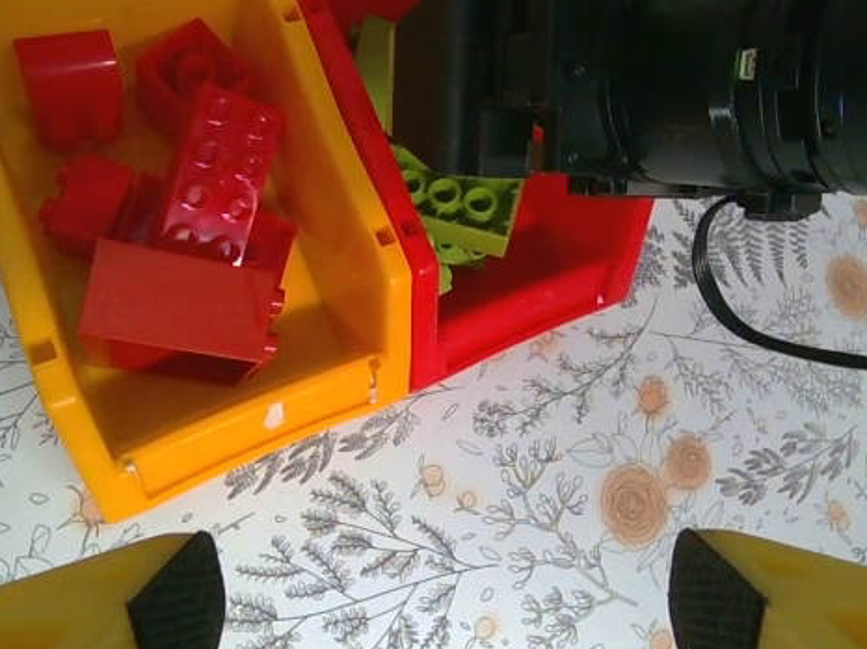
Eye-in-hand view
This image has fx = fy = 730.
The range from the camera to the red lego at (67, 67) is 25.4 centimeters.
Measured across, the red lego at (67, 67) comes to 3.2 centimeters.
The range from the camera to the red container is 35.0 centimeters.
